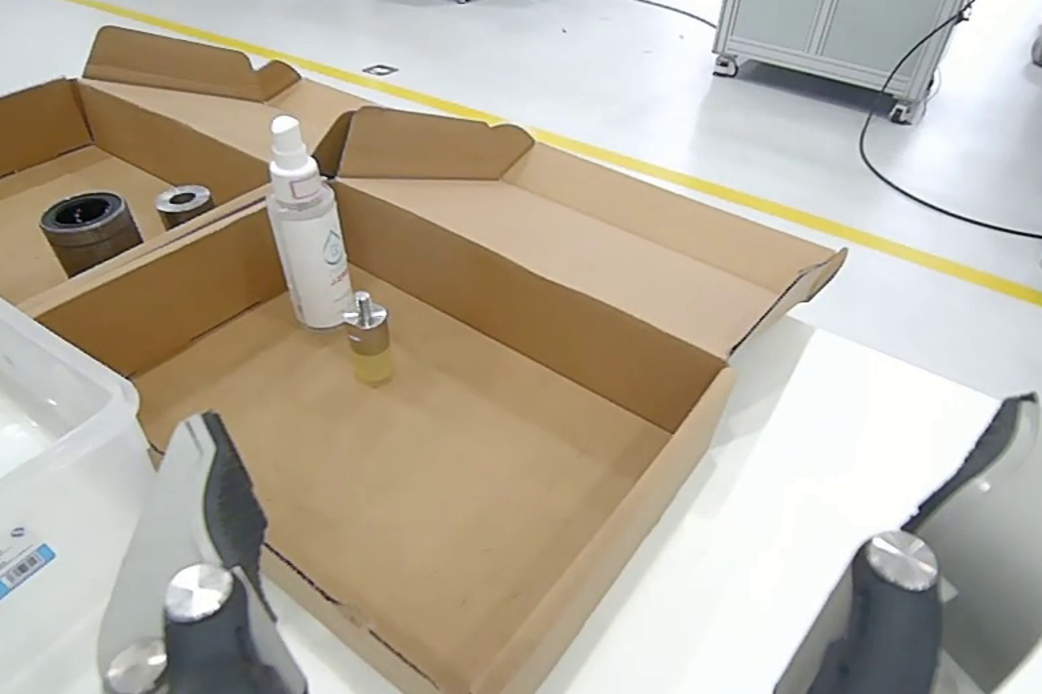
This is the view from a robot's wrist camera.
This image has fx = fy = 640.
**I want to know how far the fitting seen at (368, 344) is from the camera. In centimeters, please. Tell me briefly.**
Looking through the camera, the fitting seen at (368, 344) is about 39.8 cm away.

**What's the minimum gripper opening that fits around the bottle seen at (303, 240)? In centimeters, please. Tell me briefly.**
The span of the bottle seen at (303, 240) from edge to edge is 4.0 cm.

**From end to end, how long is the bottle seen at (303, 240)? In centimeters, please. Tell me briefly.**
Measured along its longest side, the bottle seen at (303, 240) is about 14.2 cm.

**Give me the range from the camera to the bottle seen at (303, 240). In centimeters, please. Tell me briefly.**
The bottle seen at (303, 240) sits 39.7 cm from the camera.

